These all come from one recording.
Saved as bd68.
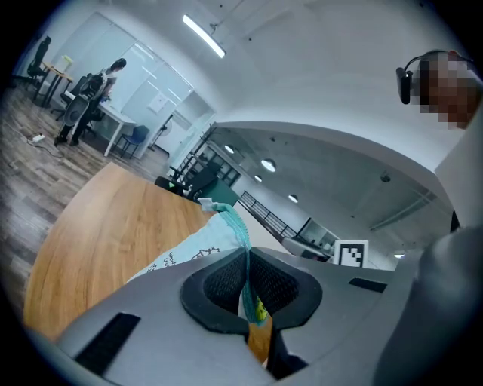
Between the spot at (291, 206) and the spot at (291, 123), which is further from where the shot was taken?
spot at (291, 206)
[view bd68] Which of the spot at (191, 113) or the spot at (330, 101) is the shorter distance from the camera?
spot at (330, 101)
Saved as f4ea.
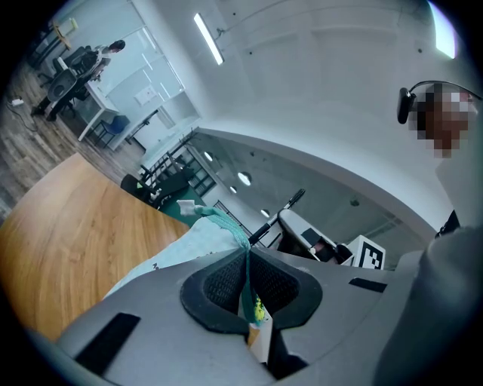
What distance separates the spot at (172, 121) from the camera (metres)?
4.31
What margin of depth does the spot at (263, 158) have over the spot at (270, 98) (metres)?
1.75
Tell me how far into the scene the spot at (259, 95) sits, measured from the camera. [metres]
2.55
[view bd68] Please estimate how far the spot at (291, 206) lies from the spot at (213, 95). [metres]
6.72
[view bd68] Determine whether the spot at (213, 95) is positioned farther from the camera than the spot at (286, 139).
No.
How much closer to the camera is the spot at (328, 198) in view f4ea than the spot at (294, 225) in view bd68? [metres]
3.21
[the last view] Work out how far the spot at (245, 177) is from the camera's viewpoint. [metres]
3.70
